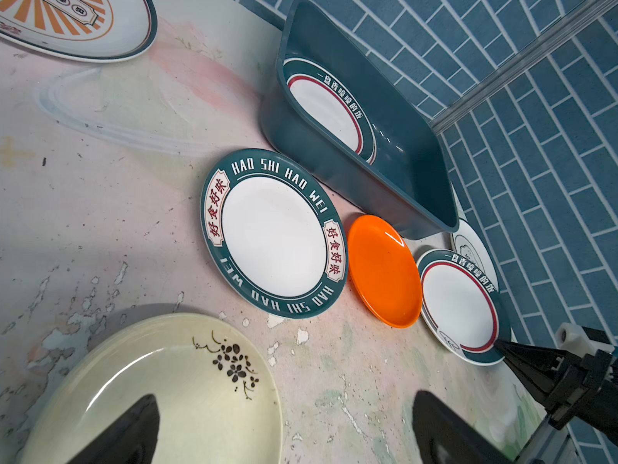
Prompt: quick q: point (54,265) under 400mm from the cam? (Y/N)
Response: Y

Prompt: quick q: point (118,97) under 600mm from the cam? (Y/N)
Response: Y

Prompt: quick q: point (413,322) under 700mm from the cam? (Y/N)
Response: Y

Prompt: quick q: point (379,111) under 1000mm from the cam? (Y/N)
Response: Y

